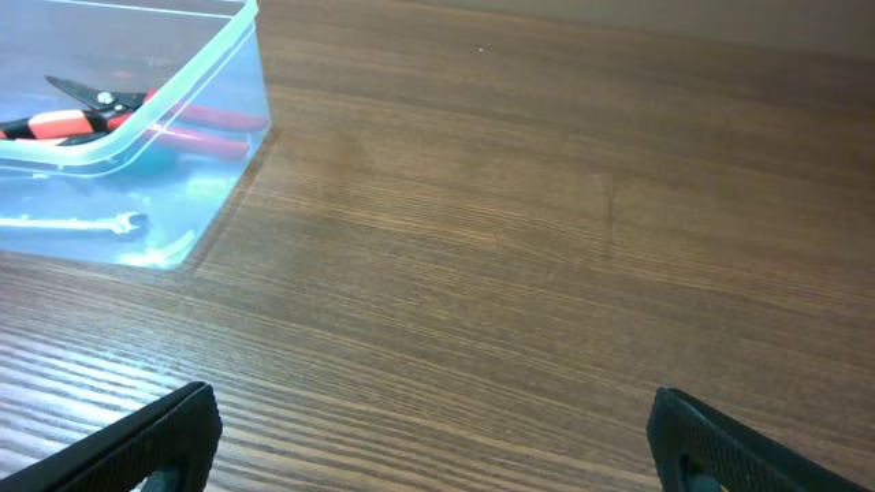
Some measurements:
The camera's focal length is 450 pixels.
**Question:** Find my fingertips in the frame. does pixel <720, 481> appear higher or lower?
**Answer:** lower

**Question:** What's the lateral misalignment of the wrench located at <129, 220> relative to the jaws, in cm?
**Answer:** 18.0 centimeters left

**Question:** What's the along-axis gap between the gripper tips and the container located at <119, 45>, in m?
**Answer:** approx. 0.300 meters

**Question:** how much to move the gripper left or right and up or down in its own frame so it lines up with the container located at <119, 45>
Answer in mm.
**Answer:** 245 millimeters left, 70 millimeters up

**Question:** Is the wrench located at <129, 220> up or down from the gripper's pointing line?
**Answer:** down

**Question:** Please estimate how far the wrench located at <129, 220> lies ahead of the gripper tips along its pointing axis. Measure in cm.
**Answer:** approx. 16.7 centimeters

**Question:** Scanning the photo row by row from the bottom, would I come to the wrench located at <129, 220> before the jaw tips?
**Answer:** no

